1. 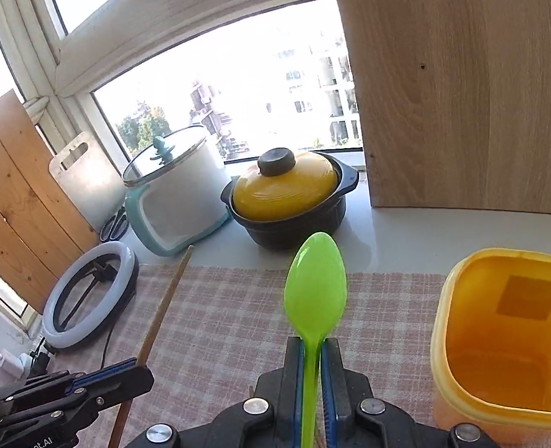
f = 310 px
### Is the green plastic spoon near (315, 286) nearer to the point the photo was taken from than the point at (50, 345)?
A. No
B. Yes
B

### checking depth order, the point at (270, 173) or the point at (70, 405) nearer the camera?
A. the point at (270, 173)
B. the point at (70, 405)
B

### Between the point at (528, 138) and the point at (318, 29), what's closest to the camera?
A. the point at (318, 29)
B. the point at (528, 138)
B

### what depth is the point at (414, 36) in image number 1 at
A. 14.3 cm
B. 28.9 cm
B

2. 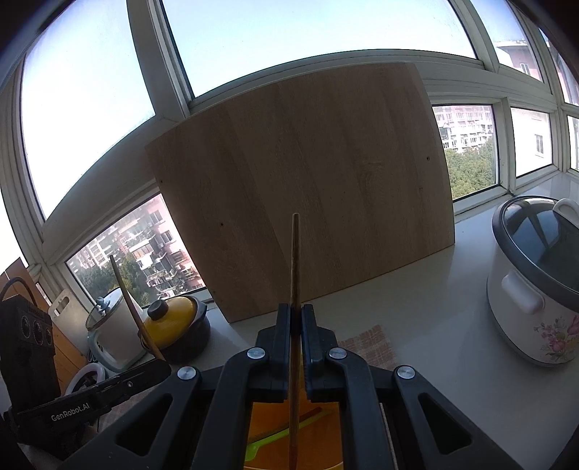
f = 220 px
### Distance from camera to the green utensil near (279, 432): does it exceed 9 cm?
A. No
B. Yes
B

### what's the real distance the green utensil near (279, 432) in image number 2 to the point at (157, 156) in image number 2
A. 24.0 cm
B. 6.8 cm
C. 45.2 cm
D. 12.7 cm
C

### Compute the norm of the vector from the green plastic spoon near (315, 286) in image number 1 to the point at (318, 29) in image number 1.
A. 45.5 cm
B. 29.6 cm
A

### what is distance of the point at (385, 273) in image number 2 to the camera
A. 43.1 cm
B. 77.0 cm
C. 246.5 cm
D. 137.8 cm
A

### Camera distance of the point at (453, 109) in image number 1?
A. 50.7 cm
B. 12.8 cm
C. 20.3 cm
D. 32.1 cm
D

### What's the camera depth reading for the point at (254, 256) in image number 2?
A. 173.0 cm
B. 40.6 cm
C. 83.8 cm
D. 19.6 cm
B

